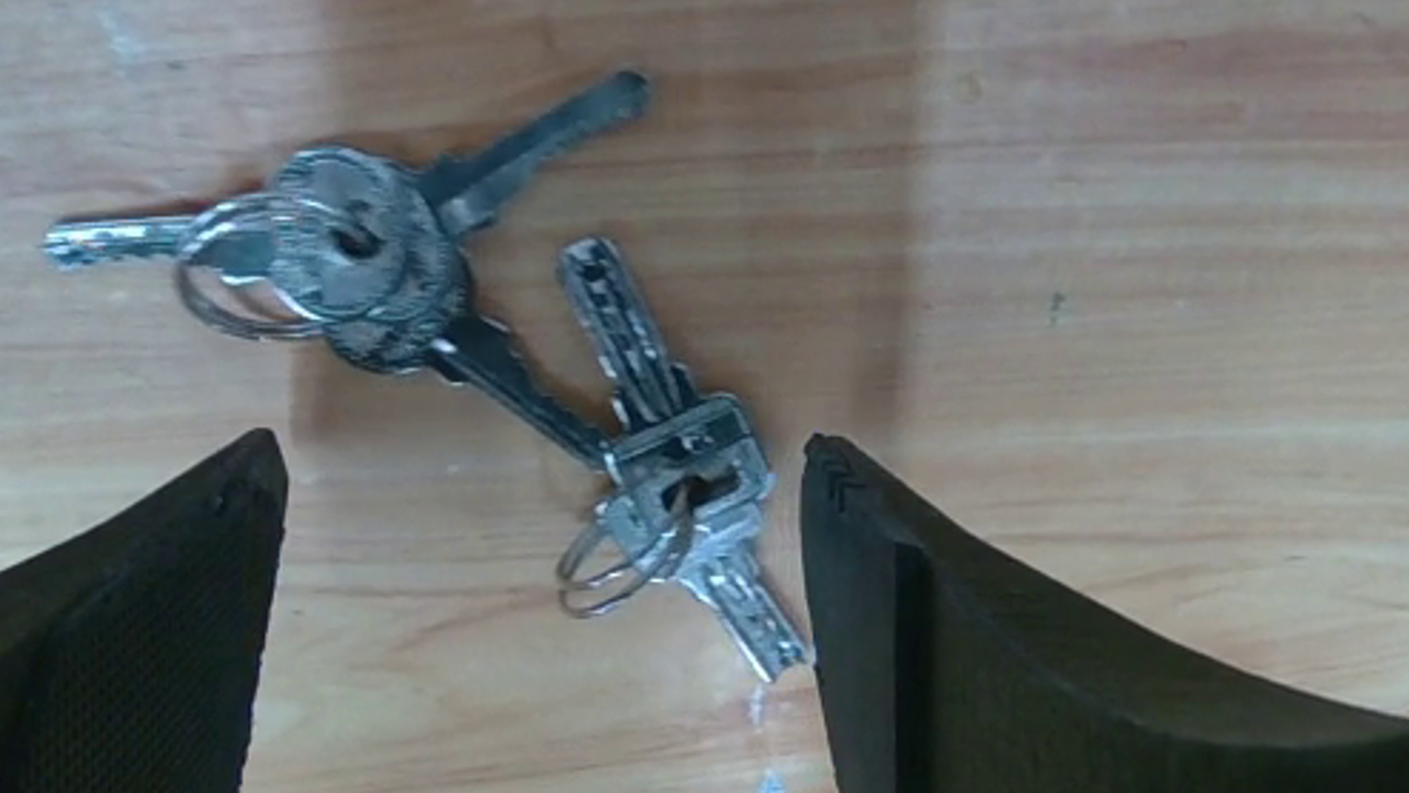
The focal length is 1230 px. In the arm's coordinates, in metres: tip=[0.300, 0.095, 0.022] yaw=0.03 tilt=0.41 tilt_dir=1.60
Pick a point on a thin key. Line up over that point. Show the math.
Thin key: pixel (469, 186)
Going straight down, the gripper lands at: (549, 434)
Error right in the picture ≈ -0.008 m
Error up in the picture ≈ 0.034 m
Picture right, in the arm's axes = (cos(yaw), sin(yaw)) = (cos(0.03), sin(0.03)) = (1.000, 0.030)
Picture up, in the arm's axes = (-sin(yaw), cos(yaw)) = (-0.030, 1.000)
Move = error right * picture right + error up * picture up = -0.008 * (1.000, 0.030) + 0.034 * (-0.030, 1.000) = (-0.009, 0.034) m
New position = tip + move = (0.300, 0.095) + (-0.009, 0.034) = (0.291, 0.129) m
Distance to move = sqrt((-0.009)^2 + 0.034^2) = 0.035 m
Lined up already (within 0.02 m)? 0.035 >= 0.02, so no
